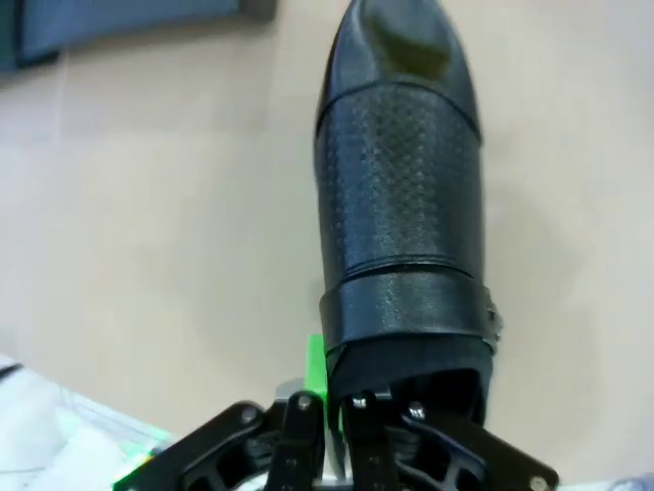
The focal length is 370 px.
**Question:** Roughly how much farther back than the point at column 441, row 438 is the point at column 507, row 149? No need to be exact.
**Answer:** about 121 mm

**Question:** What is the depth value of the point at column 430, row 190? No need to be exact.
**Answer:** about 135 mm

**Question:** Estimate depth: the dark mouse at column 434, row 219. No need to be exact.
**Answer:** not visible

**Question:** Can you tell how far the shoe at column 404, row 194 is from the camera? No need to be exact.
**Answer:** about 134 mm

